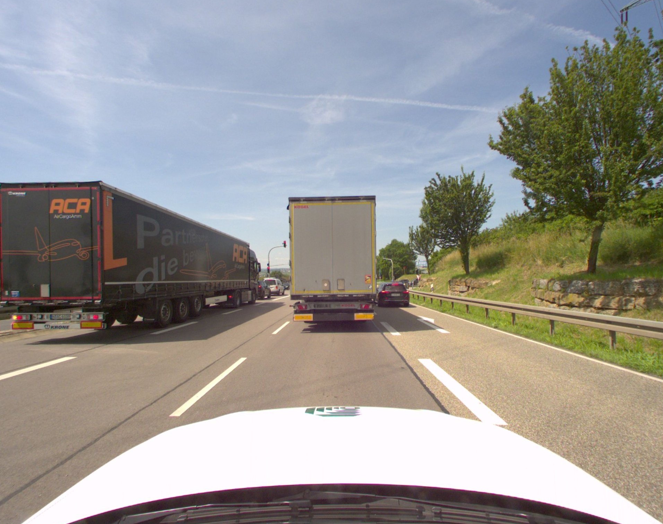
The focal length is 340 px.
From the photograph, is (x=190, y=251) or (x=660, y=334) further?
(x=190, y=251)

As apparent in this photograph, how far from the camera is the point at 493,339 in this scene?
8625 millimetres

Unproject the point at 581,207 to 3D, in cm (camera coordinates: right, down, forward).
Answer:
(750, -159, 1030)

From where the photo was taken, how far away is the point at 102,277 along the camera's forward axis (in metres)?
8.21

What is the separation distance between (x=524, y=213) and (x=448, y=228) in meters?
9.87

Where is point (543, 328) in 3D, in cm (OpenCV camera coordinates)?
(662, 206, 1053)

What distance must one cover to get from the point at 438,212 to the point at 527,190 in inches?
439

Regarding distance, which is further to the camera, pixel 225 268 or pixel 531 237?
pixel 531 237

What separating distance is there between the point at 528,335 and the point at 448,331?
2055 mm

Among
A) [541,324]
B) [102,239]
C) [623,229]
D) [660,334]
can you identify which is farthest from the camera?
[623,229]

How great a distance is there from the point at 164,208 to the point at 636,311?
47.3 feet

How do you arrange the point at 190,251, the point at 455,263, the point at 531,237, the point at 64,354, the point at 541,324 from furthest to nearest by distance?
the point at 455,263
the point at 531,237
the point at 190,251
the point at 541,324
the point at 64,354

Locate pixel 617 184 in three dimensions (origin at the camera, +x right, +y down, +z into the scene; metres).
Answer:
(7.43, -1.98, 8.98)

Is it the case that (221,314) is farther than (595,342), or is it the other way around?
(221,314)

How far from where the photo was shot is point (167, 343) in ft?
27.3

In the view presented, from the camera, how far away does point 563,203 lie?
1102cm

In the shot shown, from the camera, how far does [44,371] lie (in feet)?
18.8

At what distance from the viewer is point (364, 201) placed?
992 centimetres

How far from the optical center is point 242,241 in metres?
20.3

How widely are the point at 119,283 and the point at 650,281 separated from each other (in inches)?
562

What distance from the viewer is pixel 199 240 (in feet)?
45.8

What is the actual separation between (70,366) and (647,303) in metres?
13.7

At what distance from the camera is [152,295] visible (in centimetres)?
1030
